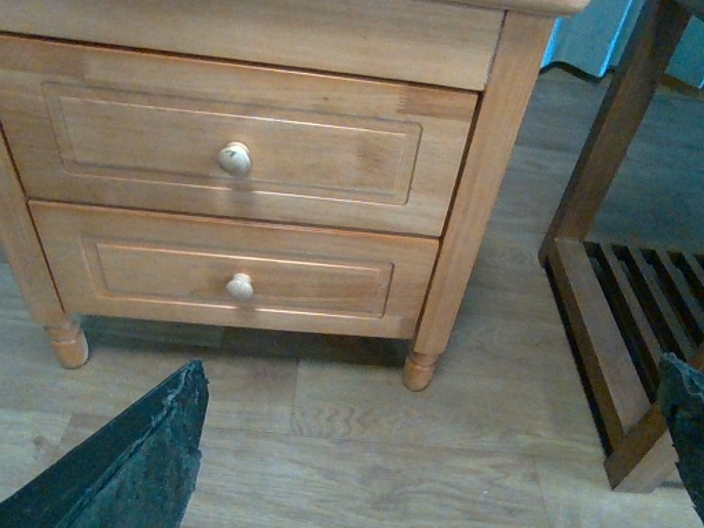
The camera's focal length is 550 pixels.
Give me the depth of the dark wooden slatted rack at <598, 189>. Approximately 81.8 centimeters
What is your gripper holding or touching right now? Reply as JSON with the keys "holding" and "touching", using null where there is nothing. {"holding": null, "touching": null}
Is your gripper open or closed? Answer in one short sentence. The gripper is open.
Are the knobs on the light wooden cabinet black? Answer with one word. No
